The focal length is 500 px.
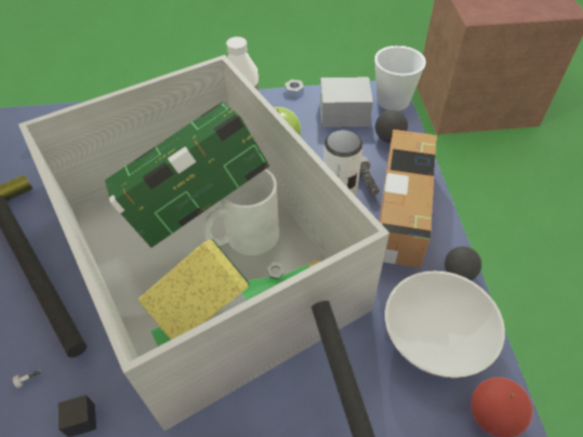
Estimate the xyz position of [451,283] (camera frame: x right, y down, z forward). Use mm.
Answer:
(214, 87, 668)

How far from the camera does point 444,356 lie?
0.629 m

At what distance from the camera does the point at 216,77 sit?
778 millimetres

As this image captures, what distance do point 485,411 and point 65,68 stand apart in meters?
2.297

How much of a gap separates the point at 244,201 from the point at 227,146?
0.152 m

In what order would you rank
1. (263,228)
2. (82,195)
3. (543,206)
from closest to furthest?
(263,228)
(82,195)
(543,206)

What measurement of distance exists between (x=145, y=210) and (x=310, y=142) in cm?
37.4

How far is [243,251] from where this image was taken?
73.2cm

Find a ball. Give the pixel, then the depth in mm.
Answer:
(463, 262), 670 mm

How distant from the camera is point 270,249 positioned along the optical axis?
742 millimetres

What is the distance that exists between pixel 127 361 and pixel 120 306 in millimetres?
242

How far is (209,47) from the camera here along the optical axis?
7.809 ft

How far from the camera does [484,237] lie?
1.647 metres

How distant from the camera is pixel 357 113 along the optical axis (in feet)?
2.933

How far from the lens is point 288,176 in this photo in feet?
2.380

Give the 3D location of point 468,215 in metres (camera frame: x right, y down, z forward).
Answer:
(0.605, -0.009, 1.707)

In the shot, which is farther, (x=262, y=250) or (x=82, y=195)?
(x=82, y=195)

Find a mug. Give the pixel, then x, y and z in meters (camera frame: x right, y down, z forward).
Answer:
[249,221], at (-0.056, 0.004, 0.676)

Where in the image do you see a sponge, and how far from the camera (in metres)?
(194, 290), 0.554 metres
